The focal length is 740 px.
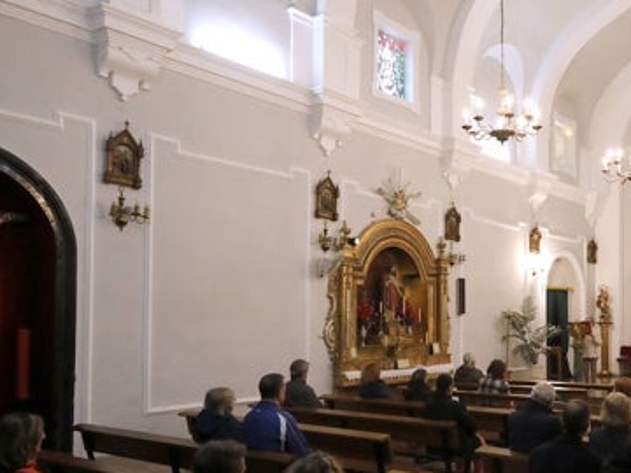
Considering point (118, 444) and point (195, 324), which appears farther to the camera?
point (195, 324)

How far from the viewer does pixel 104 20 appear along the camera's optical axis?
7.45 meters

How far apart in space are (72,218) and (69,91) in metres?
1.16

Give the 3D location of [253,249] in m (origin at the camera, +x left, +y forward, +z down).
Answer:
(0.68, 8.77, 0.16)

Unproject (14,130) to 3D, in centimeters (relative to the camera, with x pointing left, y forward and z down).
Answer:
(251, 702, -89)

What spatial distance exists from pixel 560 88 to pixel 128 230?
9.54 m

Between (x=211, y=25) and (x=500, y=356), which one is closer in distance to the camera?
(x=211, y=25)

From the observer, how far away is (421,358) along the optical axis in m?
10.8

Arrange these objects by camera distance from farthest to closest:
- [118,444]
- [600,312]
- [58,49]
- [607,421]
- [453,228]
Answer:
[600,312] → [453,228] → [58,49] → [118,444] → [607,421]

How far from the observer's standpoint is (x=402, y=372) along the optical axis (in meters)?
10.2

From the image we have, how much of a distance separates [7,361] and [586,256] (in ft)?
37.4

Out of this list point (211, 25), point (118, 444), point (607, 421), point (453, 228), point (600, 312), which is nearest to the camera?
point (607, 421)

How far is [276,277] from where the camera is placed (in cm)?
898

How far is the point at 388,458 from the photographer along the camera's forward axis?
4786 mm

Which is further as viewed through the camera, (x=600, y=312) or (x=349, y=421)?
(x=600, y=312)

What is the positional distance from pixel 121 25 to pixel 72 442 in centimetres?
386

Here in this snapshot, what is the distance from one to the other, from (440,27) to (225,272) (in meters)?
5.58

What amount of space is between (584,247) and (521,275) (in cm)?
274

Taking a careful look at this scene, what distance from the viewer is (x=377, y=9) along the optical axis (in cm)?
1090

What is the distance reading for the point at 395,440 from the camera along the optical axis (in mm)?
5957

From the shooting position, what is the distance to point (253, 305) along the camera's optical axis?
873 cm

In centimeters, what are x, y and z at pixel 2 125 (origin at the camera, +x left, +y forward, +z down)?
(258, 695, -92)

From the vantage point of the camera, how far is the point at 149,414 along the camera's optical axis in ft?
25.0
